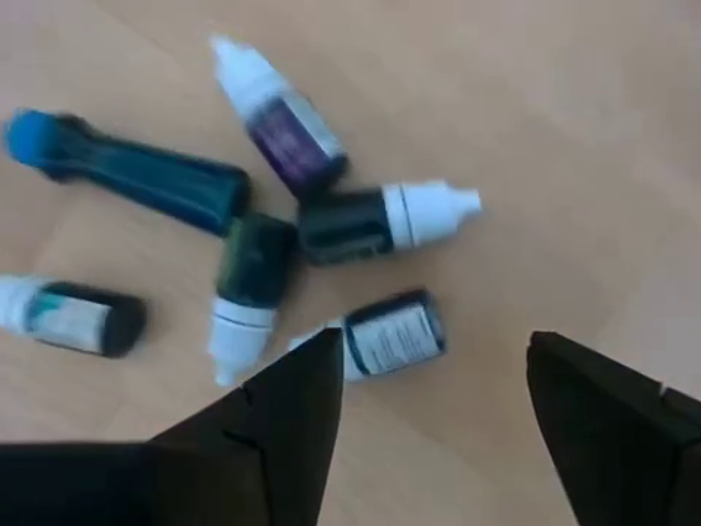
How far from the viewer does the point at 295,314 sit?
0.437ft

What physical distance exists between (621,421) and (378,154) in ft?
0.29

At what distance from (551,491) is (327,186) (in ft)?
0.33

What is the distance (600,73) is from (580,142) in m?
0.02

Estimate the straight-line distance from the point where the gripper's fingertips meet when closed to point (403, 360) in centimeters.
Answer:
0.8

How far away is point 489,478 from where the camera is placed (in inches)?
4.92

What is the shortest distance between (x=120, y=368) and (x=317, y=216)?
0.08 m

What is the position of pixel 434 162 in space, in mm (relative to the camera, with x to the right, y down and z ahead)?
(23, -27, 126)

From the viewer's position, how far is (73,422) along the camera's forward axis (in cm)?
14.5

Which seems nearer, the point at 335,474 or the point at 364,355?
the point at 364,355

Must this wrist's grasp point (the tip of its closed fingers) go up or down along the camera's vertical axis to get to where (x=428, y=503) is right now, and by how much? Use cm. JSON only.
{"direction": "down", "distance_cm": 4.7}

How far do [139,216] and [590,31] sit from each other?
13.4 cm

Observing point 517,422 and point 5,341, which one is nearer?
point 517,422

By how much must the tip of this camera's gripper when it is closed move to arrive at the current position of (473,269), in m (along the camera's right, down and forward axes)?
(0.014, -0.018, 0.017)

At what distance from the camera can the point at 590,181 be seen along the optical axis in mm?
119

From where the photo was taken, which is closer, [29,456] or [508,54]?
[29,456]

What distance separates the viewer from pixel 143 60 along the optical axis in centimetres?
14.0

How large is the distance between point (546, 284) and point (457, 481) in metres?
0.06

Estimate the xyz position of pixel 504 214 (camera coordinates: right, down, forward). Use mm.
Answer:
(41, -13, 123)

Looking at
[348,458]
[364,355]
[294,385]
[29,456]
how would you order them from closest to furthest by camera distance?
1. [29,456]
2. [294,385]
3. [364,355]
4. [348,458]

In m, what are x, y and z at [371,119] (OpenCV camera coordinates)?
(0.006, -0.039, 0.129)

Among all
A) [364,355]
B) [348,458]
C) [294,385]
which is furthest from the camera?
[348,458]

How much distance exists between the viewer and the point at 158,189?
122 millimetres

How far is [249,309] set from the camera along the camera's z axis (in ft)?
0.39

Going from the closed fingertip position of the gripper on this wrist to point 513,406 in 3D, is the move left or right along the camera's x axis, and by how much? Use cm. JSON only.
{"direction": "right", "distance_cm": 2.5}

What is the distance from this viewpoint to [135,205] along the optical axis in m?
0.14

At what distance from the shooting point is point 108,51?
141 mm
